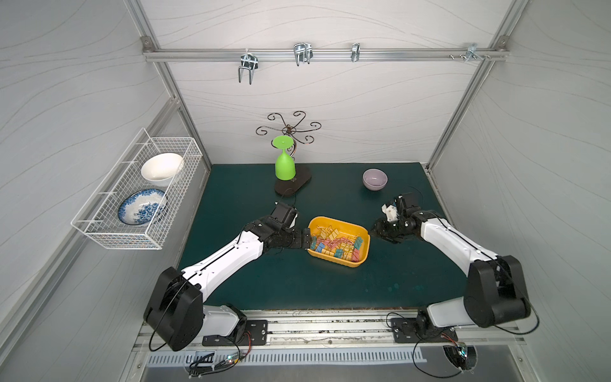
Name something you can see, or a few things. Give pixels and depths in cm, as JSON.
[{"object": "yellow plastic storage box", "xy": [346, 244], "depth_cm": 90.6}, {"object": "metal bracket hook", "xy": [472, 52], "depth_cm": 78.7}, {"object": "lilac ceramic bowl", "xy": [374, 179], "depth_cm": 114.5}, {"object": "dark metal cup stand", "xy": [303, 175], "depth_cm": 118.3}, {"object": "metal double hook", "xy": [249, 62], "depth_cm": 80.2}, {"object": "white ceramic bowl", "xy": [160, 172], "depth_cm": 72.6}]
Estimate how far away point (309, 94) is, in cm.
96.1
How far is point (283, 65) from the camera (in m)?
0.869
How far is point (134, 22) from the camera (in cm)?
73.8
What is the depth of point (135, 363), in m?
0.696
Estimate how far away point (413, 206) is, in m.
0.715
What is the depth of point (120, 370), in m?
0.683
